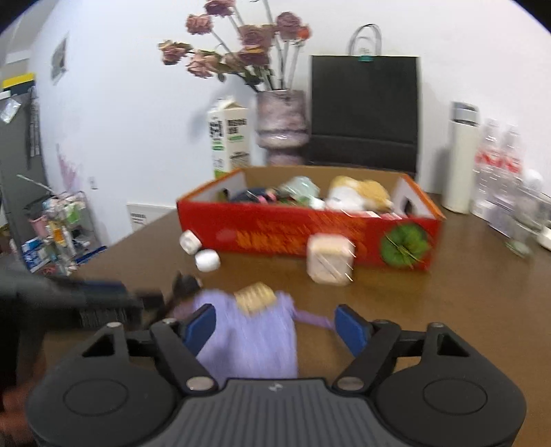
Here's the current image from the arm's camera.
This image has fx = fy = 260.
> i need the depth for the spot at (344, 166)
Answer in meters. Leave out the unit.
0.544
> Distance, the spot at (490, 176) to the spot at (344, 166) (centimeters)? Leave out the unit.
37.6
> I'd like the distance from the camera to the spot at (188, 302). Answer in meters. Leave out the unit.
0.247
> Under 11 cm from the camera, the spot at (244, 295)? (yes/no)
no
